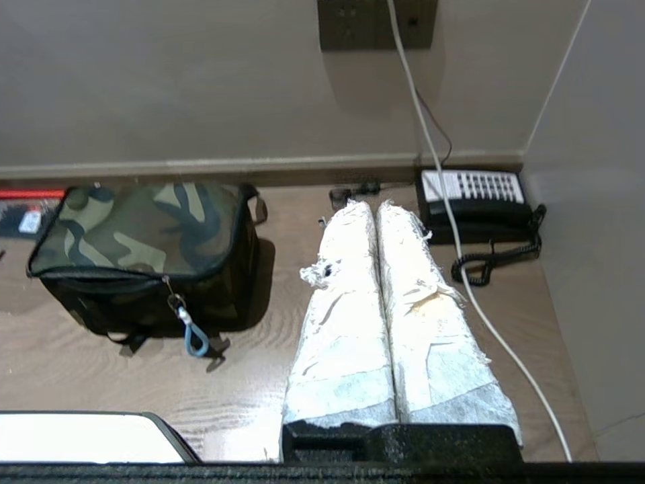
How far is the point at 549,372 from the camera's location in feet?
2.294

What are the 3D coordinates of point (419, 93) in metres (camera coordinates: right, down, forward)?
(0.172, -0.262, 0.761)

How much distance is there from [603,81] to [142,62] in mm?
707

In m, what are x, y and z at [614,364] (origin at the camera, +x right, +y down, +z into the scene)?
(0.406, 0.171, 0.582)

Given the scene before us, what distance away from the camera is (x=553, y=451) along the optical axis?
25.04 inches

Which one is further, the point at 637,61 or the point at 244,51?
the point at 244,51

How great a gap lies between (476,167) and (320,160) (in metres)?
0.327

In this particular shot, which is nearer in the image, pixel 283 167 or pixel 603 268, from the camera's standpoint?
pixel 603 268

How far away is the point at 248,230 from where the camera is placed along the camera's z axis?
757 millimetres

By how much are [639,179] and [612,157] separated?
6.7 centimetres

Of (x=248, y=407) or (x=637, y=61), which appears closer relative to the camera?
(x=637, y=61)

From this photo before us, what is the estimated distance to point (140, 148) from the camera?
2.909ft

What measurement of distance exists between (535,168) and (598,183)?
0.219 meters

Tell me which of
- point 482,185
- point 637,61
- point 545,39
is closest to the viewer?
point 637,61

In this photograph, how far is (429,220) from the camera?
0.822 meters

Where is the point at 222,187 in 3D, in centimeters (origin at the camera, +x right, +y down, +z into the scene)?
(-17.0, -9.3, 74.3)

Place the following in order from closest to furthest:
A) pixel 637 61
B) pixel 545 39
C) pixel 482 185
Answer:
1. pixel 637 61
2. pixel 545 39
3. pixel 482 185

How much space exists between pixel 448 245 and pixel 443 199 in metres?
0.092

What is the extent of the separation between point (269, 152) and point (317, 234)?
192mm

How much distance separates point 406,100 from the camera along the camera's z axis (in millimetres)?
771

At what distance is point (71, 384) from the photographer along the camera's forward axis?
74.9cm

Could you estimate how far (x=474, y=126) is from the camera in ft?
2.696

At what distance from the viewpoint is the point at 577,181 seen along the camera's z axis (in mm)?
669
